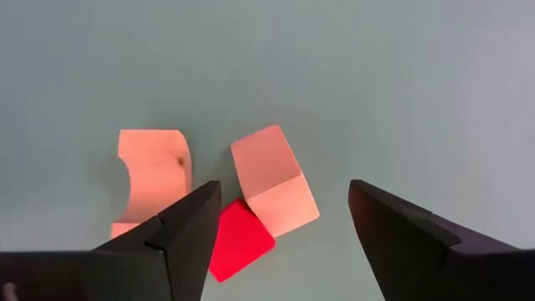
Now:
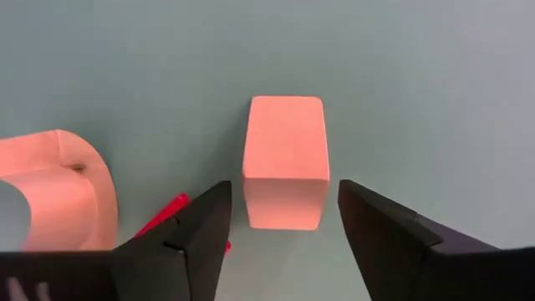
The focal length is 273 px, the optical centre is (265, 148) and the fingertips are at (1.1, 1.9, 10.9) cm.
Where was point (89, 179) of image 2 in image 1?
[184, 171]
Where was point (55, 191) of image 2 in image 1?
[158, 176]
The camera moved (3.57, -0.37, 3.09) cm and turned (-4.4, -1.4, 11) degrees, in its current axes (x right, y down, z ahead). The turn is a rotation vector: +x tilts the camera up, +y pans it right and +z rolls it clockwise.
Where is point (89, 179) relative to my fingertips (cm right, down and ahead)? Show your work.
In image 1: (184, 171)
Lens distortion: small
Without the rotation = (184, 171) rotated by (4.4, 1.4, -11) degrees = (195, 164)
Parallax in x = 195 − 89 = 106 px
Pixels from centre = 195 − 265 = -70 px
Depth = (focal length × move right − pixels from centre × move ahead) ÷ parallax = (273 × 3.57 − (-70) × 3.09) ÷ 106 = (974.61 − (-216.3)) ÷ 106 = 1190.91 ÷ 106 = 11.2 cm
Right of the camera = (x − centre x) × depth ÷ focal length = (89 − 265) × 11.2 ÷ 273 = -7.2 cm
Down from the camera = (y − centre y) × depth ÷ focal length = (179 − 148) × 11.2 ÷ 273 = 1.3 cm
Offset = (right, down, depth) − fingertips = (-7.2, 1.3, 11.2) − (1.1, 1.9, 10.9) = (-8.3, -0.6, 0.3) cm
Between the fingers? no
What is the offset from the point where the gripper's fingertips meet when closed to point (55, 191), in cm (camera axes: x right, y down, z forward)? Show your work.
In image 1: (158, 176)
Lens distortion: small
Without the rotation = (158, 176) rotated by (4.4, 1.4, -11) degrees = (172, 174)
Parallax in x = 172 − 55 = 117 px
Pixels from centre = 172 − 265 = -93 px
Depth = (focal length × move right − pixels from centre × move ahead) ÷ parallax = (273 × 3.57 − (-93) × 3.09) ÷ 117 = (974.61 − (-287.37)) ÷ 117 = 1261.98 ÷ 117 = 10.8 cm
Right of the camera = (x − centre x) × depth ÷ focal length = (55 − 265) × 10.8 ÷ 273 = -8.3 cm
Down from the camera = (y − centre y) × depth ÷ focal length = (191 − 148) × 10.8 ÷ 273 = 1.7 cm
Offset = (right, down, depth) − fingertips = (-8.3, 1.7, 10.8) − (1.1, 1.9, 10.9) = (-9.4, -0.2, -0.1) cm
Between the fingers? no
